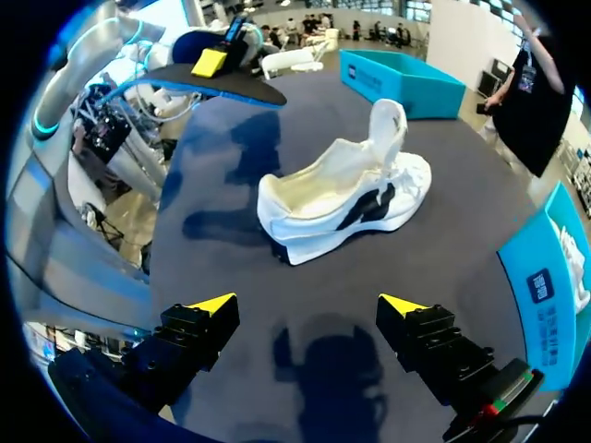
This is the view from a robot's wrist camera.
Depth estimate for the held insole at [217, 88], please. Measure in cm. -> 11.5 cm or so.
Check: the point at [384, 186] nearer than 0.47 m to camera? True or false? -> True
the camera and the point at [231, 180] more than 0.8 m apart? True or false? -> False
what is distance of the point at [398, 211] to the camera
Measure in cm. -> It's 25.5 cm away.
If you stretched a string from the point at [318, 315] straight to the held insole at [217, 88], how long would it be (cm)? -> Best guess: 27.0 cm.
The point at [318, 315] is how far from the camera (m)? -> It's about 0.233 m away.
